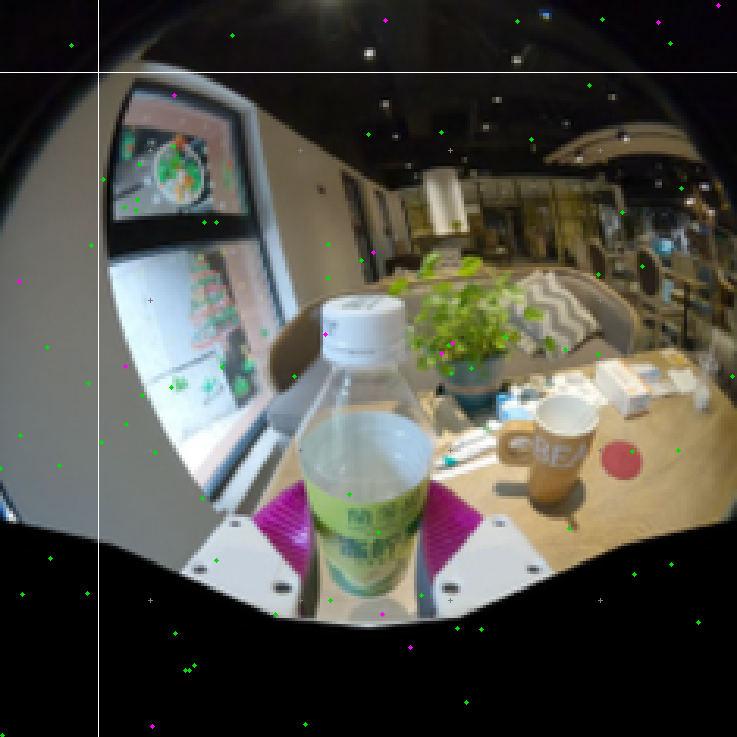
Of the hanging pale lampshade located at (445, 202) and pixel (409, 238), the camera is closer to the hanging pale lampshade located at (445, 202).
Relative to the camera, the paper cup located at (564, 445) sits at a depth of 253 millimetres.
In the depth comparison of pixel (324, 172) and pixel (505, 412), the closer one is pixel (505, 412).
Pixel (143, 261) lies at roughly 746 millimetres from the camera.
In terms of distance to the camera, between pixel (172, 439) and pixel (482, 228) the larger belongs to pixel (482, 228).
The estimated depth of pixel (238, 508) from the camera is 1032 millimetres.
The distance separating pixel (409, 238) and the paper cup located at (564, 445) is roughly 6259 millimetres.
